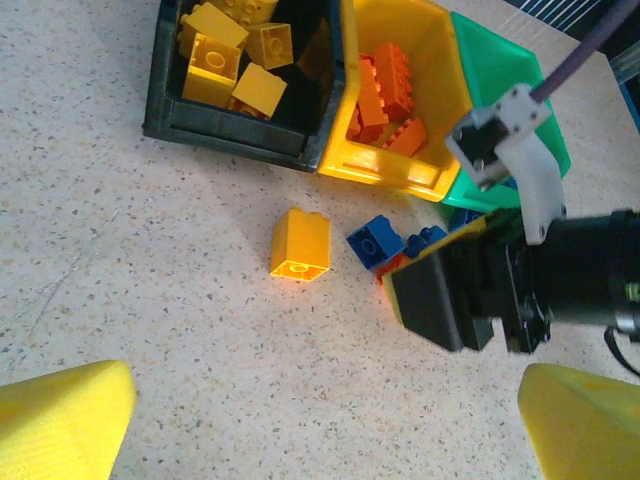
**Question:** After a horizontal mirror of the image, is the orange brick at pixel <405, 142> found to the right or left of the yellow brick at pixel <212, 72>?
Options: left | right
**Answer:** left

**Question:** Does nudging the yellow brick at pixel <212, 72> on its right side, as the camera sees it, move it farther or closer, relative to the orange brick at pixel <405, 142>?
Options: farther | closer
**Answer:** farther

